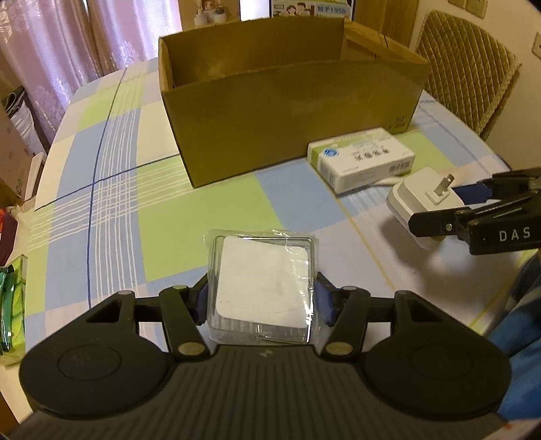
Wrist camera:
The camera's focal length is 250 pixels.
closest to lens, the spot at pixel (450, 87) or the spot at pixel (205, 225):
the spot at pixel (205, 225)
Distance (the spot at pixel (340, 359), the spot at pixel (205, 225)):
22.3 cm
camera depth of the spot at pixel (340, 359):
5.6 cm
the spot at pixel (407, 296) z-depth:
8.4 cm
